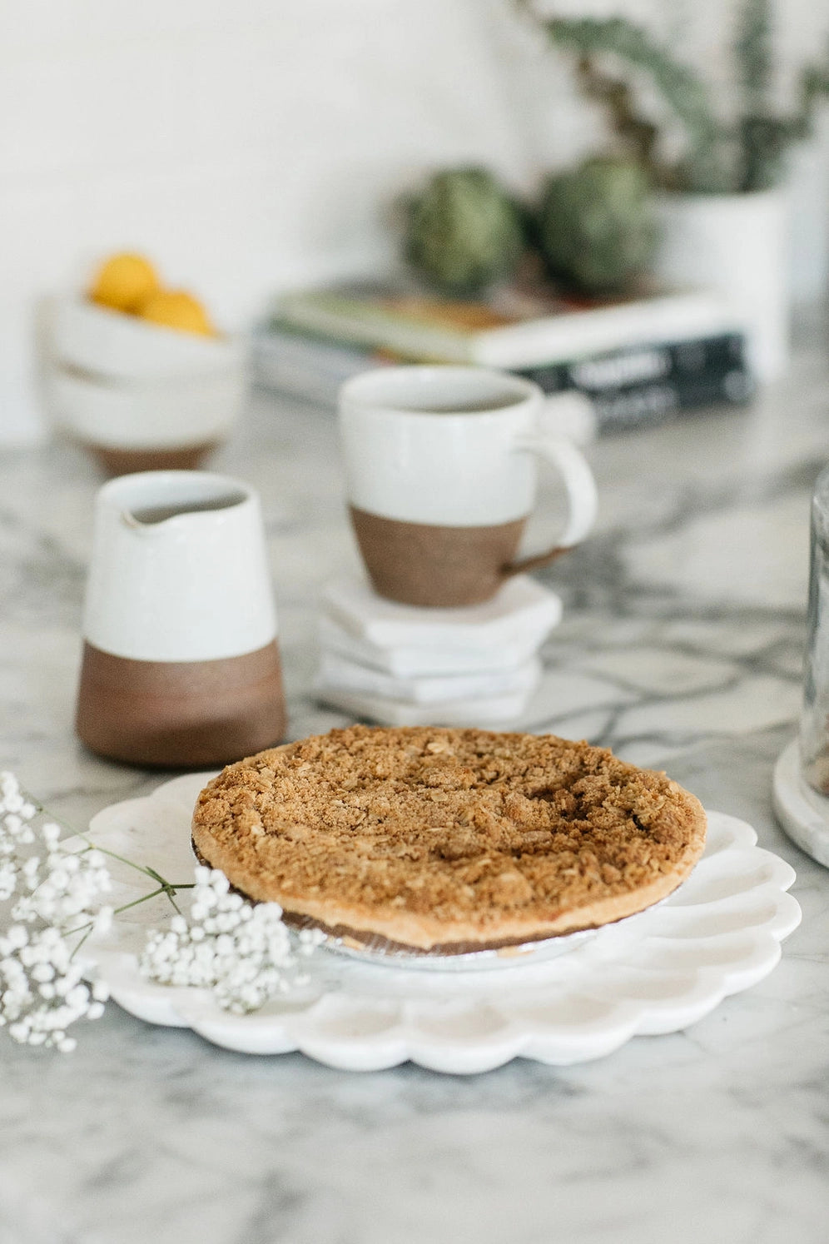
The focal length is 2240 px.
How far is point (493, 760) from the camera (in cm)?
101.1
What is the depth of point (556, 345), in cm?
165.9
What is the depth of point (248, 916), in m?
0.880
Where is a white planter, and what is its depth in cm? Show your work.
Position in the image: (735, 262)
Opposite edges: (692, 196), (786, 365)
Span in pixels = √((786 - 692)² + (365 - 196)²) = 193 px
Actual span ≈ 15.8 cm
Depth = focal length · actual span / span in pixels = 2240 · 15.8 / 193 = 183.4 cm
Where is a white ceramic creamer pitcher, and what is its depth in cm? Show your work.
Position in the image: (179, 624)
Opposite edges: (176, 471), (181, 765)
Span in pixels = √((181 - 176)² + (765 - 471)²) = 294 px
Actual span ≈ 14.1 cm
Depth = focal length · actual span / span in pixels = 2240 · 14.1 / 294 = 107.4 cm
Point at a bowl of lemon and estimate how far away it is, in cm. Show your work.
Position in the image: (144, 370)
Opposite edges: (90, 284), (201, 463)
Span in pixels = √((201 - 90)² + (463 - 284)²) = 211 px
Actual span ≈ 14.6 cm
Depth = focal length · actual span / span in pixels = 2240 · 14.6 / 211 = 155.0 cm
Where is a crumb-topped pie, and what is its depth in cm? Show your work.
Position in the image: (446, 833)
Opposite edges: (193, 826), (703, 841)
Span in pixels = √((703 - 193)² + (841 - 826)²) = 510 px
Actual span ≈ 21.4 cm
Depth = focal length · actual span / span in pixels = 2240 · 21.4 / 510 = 94.0 cm
